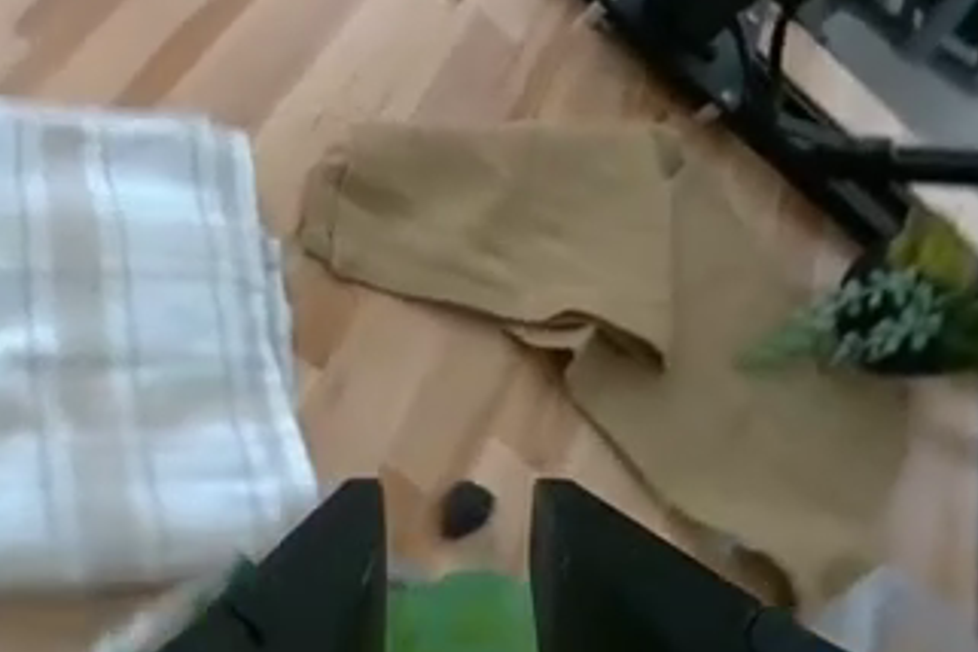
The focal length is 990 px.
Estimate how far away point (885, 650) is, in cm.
57.2
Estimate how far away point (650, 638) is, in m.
0.073
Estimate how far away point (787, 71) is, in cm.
73.9
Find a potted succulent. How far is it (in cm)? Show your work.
Position in the image: (921, 318)
Edges: (896, 372), (905, 226)
Apparent size = sqrt((905 - 896)^2 + (372 - 226)^2) = 146 px
Real size: about 9.6 cm
Depth = focal length * real size / apparent size = 990 * 9.6 / 146 = 65.1 cm
